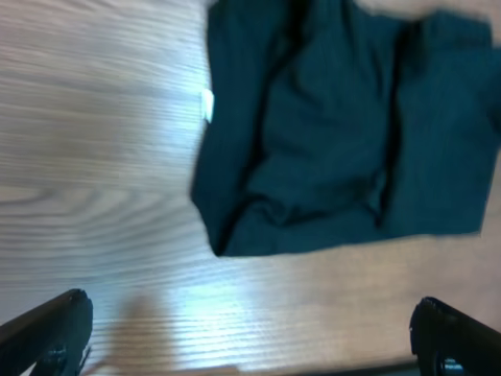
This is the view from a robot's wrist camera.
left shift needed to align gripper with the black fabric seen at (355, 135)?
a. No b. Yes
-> a
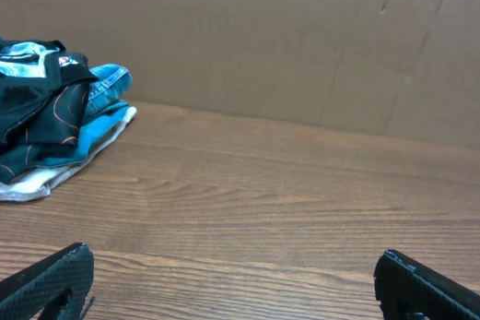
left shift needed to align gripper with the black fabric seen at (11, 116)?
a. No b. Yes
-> b
